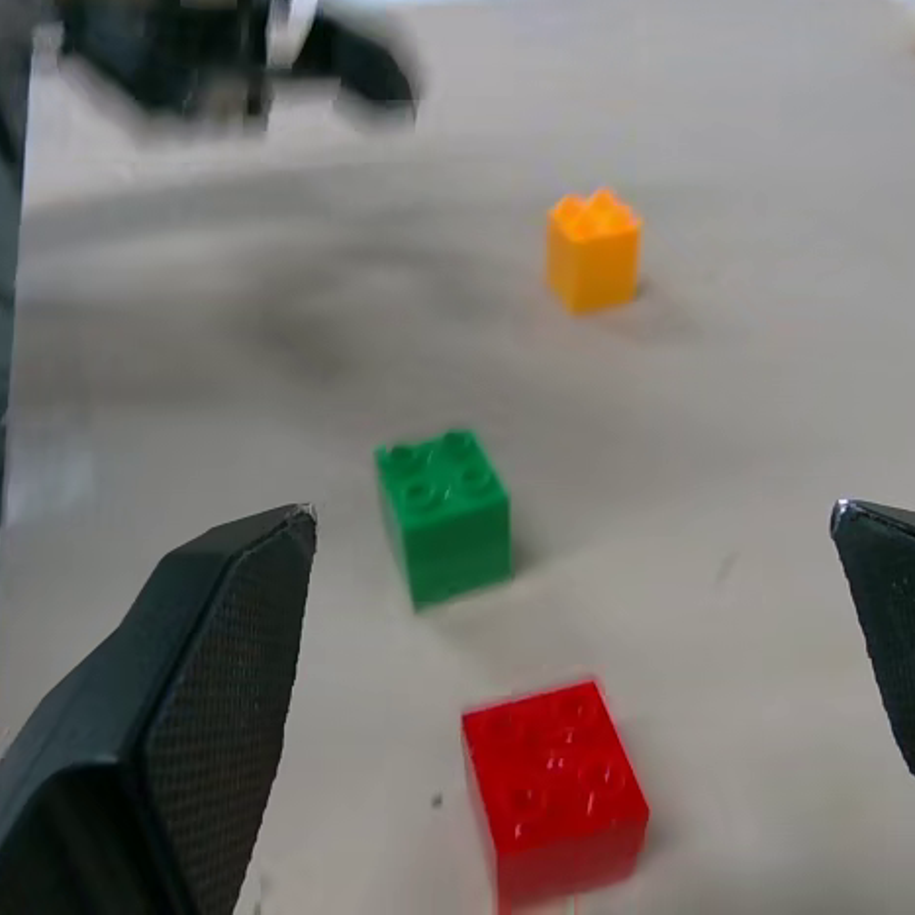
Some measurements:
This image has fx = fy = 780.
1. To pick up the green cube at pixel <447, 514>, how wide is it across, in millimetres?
About 30mm, judging by the image.
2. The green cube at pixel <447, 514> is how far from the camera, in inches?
7.7in.
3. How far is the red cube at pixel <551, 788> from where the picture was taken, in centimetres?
14.2cm.
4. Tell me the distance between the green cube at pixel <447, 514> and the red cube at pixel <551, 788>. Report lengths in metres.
~0.074m
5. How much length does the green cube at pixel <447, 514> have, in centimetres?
It's about 4.3cm long.
